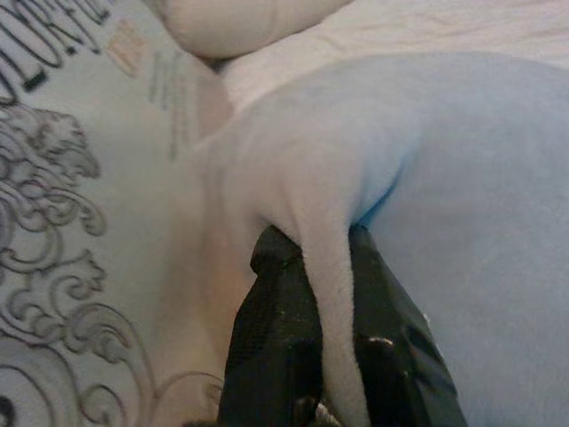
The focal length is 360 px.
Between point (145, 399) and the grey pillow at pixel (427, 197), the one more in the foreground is the grey pillow at pixel (427, 197).
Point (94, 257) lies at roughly 18.2 cm from the camera.
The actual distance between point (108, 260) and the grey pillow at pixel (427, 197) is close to 16.0 cm.
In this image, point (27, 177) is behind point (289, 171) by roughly 9.2 cm.
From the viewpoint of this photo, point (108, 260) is 18.8 cm away.
